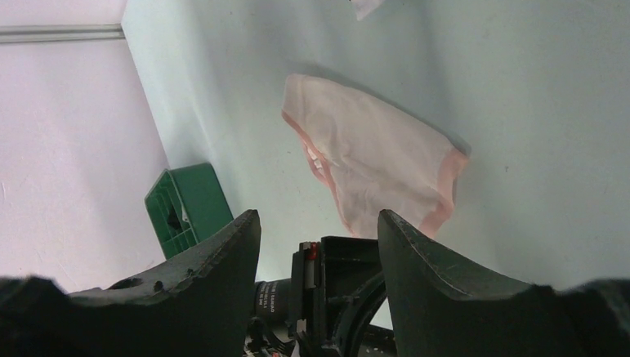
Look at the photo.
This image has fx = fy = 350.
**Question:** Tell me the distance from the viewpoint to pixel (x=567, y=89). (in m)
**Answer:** 0.219

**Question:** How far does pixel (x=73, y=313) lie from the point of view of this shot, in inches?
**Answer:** 1.6

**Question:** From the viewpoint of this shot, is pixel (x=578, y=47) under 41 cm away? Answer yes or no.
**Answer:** Yes.

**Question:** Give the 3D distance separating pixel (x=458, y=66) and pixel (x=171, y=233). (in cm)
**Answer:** 75.4

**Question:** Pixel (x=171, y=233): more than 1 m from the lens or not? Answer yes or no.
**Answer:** No.

